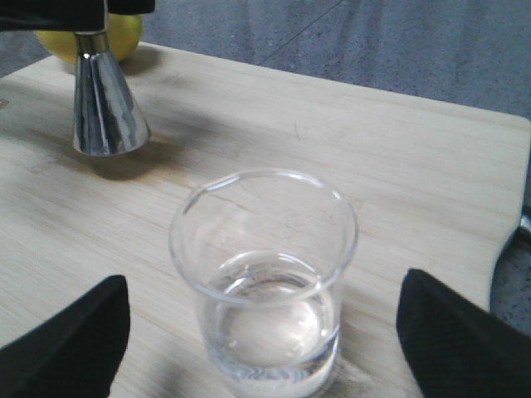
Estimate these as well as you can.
For the jigger located at (109, 122), what's the left/right correction for the gripper?
A: left: 0.081 meters
B: right: 0.081 meters
A

How much more forward travel do the fingers need to be level with the jigger located at (109, 122)?
A: 0.062 meters
B: 0.112 meters
B

how do i move the hand so it points straight at the lemon located at (124, 28), left/right and up/down
A: left: 0.105 meters / up: 0.077 meters
B: right: 0.105 meters / down: 0.077 meters
C: left: 0.105 meters / down: 0.077 meters
D: right: 0.105 meters / up: 0.077 meters
A

Should the arm shift up or down, in the image from its camera, to be aimed at the jigger located at (109, 122)?
A: up
B: down
A

